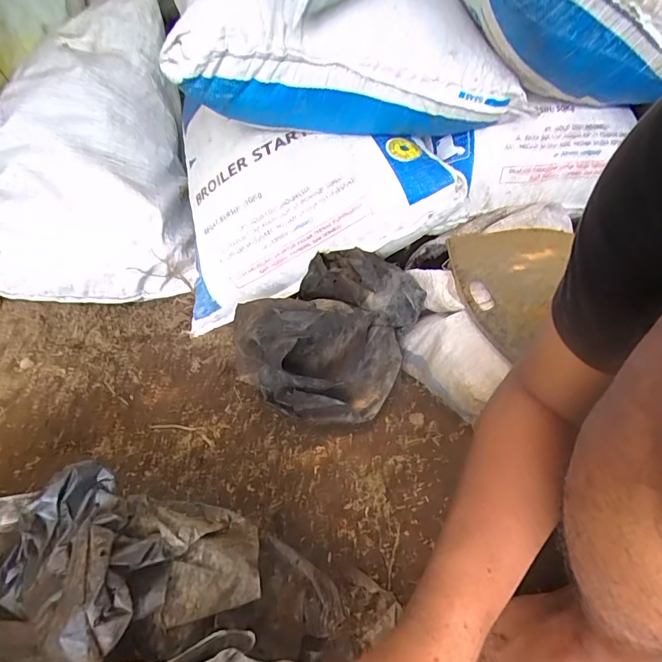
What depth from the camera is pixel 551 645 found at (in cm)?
38.0

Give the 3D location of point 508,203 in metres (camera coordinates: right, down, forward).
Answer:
(0.333, -0.240, 0.837)

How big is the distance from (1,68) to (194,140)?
846 millimetres

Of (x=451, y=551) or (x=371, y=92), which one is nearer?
(x=451, y=551)

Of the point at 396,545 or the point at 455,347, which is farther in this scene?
the point at 455,347

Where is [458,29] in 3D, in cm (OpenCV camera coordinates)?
(18.8, -44.5, 66.0)

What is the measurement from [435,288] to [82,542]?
1.801ft

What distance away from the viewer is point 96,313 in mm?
981

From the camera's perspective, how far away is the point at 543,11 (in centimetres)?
56.7

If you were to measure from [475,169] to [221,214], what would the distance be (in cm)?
45.7

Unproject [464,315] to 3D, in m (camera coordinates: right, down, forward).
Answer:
(0.197, -0.023, 0.657)

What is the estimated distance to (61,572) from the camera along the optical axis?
38.8 cm

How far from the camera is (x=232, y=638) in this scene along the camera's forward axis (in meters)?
0.35

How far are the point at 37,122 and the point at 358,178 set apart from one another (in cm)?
69.1

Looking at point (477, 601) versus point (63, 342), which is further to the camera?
point (63, 342)

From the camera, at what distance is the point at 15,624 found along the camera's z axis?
36.8 centimetres

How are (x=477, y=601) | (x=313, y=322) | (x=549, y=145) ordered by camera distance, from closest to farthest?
(x=477, y=601), (x=313, y=322), (x=549, y=145)

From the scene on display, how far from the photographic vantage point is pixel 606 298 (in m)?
0.31

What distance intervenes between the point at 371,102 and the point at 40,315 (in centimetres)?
76.9

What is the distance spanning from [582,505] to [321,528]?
1.369 ft

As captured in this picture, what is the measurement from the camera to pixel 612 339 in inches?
12.35

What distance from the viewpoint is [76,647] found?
13.07 inches

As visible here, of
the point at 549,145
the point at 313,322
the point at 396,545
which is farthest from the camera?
the point at 549,145
